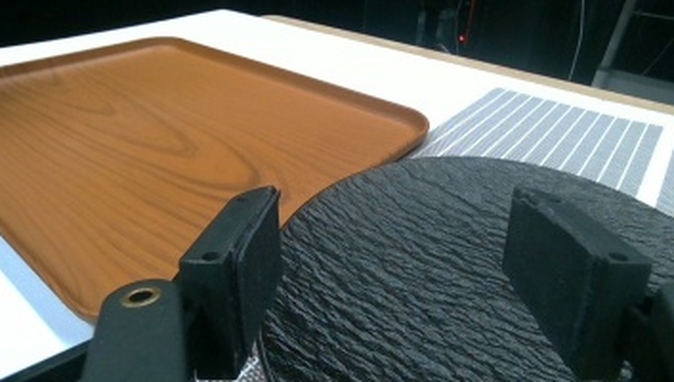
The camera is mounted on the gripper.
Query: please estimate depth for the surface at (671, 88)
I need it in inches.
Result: roughly 50.1 inches
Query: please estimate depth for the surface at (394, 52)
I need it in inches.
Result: roughly 20.3 inches
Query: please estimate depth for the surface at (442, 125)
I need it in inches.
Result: roughly 13.6 inches
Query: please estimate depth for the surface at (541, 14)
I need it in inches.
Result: roughly 61.5 inches
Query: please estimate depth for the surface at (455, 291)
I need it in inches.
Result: roughly 7.1 inches
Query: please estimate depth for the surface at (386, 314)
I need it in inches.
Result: roughly 6.6 inches
